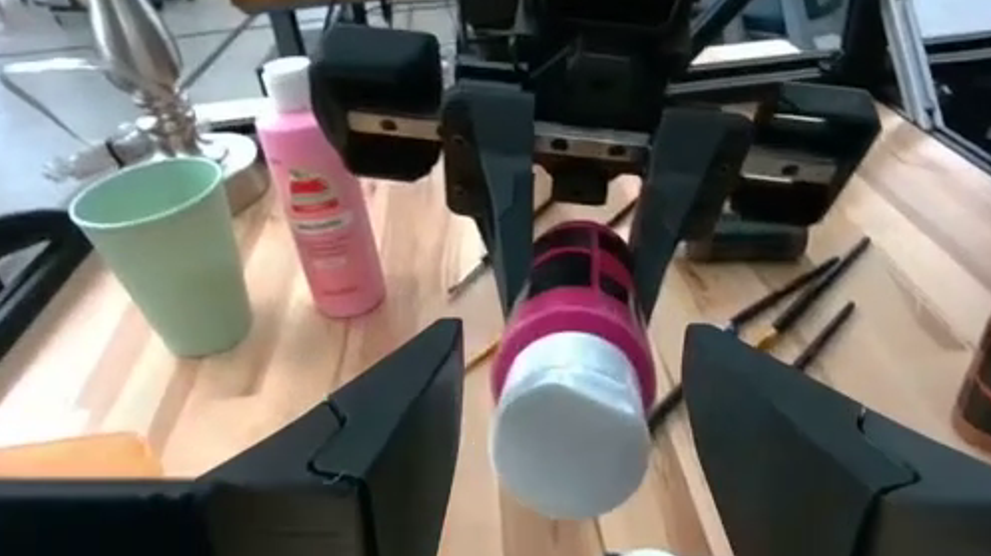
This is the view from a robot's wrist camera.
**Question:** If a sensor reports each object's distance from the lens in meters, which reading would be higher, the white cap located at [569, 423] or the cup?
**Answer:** the cup

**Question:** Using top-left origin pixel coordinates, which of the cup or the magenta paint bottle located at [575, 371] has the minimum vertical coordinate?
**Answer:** the cup

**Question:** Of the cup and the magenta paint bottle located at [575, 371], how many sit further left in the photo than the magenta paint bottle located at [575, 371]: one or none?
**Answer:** one

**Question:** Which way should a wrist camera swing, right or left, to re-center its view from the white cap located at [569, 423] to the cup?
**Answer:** left

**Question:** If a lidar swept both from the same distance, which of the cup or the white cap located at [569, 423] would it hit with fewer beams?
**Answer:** the white cap

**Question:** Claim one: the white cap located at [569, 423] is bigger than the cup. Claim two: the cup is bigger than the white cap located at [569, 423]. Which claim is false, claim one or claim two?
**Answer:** claim one

